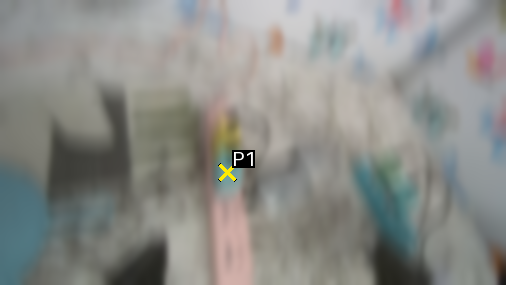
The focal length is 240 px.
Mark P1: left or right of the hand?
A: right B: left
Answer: B
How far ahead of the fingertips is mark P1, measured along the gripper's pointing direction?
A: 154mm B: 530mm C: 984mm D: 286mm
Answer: A
